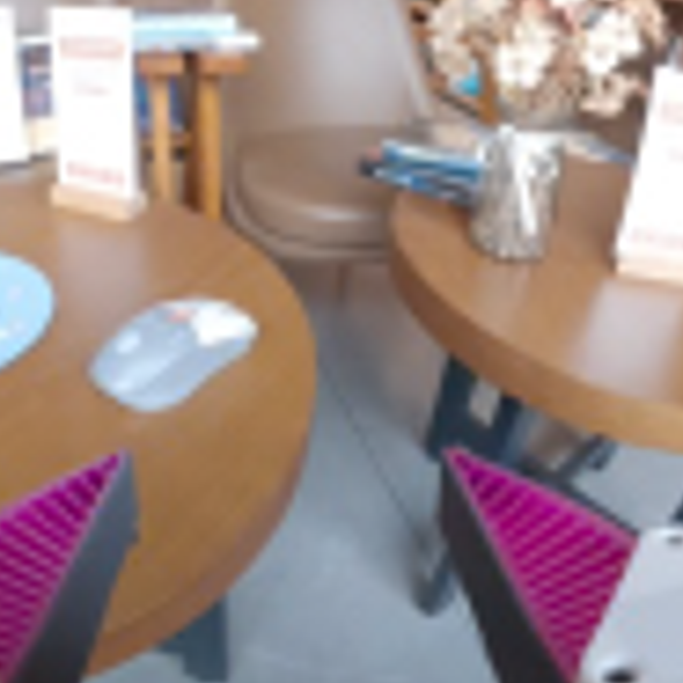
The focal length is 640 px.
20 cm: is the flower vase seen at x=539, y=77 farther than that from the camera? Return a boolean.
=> true
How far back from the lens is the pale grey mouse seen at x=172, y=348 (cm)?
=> ~42.0 cm
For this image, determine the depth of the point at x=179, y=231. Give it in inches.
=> ~24.4 in
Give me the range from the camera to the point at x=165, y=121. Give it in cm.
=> ~94.3 cm
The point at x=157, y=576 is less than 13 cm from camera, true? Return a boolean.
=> false
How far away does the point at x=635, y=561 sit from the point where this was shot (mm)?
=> ~103 mm
